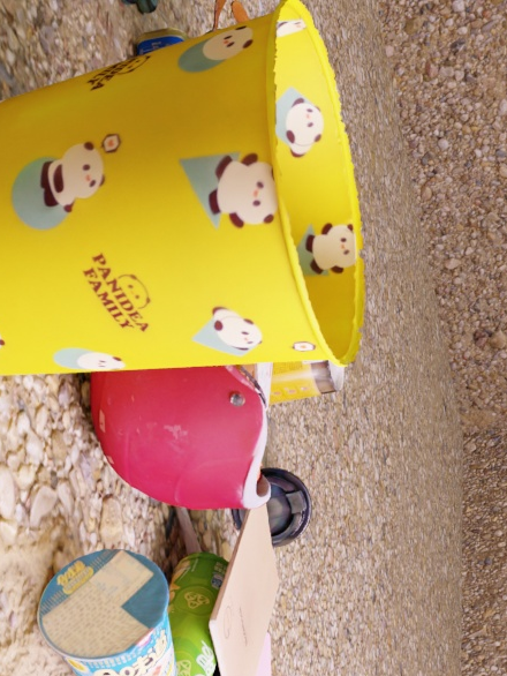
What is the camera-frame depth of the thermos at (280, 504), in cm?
126.5
